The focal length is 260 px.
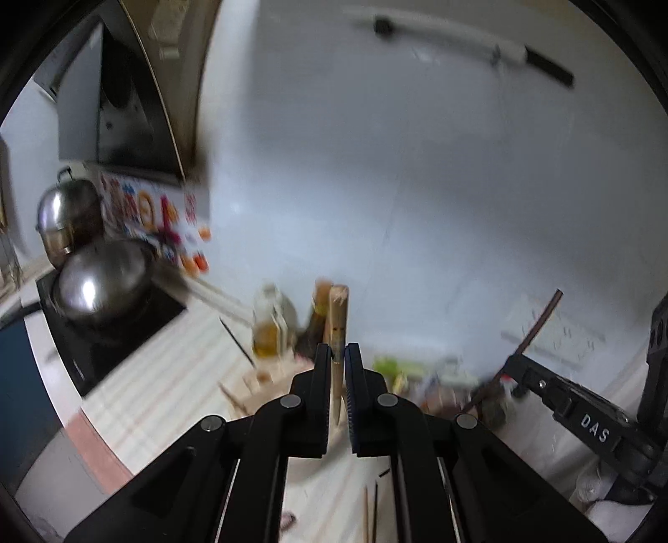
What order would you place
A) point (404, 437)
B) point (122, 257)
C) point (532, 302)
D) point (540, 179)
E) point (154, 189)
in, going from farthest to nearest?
point (154, 189)
point (122, 257)
point (532, 302)
point (540, 179)
point (404, 437)

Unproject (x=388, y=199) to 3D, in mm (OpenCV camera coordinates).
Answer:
(81, -125, 372)

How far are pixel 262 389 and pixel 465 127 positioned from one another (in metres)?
0.443

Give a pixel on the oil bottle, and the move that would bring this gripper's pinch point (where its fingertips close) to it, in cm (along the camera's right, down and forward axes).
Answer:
(267, 326), offset (-13.9, 5.7, 37.1)

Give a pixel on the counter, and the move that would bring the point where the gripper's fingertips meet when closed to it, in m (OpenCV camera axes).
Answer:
[137,401], offset (-0.415, 0.217, 0.241)

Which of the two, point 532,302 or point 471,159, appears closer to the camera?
point 471,159

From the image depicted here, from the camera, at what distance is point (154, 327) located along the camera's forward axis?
1.768 ft

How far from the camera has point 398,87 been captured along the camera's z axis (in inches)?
11.01

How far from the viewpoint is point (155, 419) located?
0.359 metres

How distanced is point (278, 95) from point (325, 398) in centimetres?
45.2

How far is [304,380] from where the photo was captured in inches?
3.67

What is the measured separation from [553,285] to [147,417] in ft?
2.607

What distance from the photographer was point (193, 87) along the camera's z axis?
1.162 feet

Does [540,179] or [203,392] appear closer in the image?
[540,179]

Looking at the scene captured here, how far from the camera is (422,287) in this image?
0.421 meters

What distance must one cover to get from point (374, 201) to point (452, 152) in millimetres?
145

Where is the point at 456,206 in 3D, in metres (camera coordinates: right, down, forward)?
(0.177, -0.111, 0.336)

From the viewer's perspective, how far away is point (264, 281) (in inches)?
21.96

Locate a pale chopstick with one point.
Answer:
(337,330)

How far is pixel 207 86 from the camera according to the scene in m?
0.367
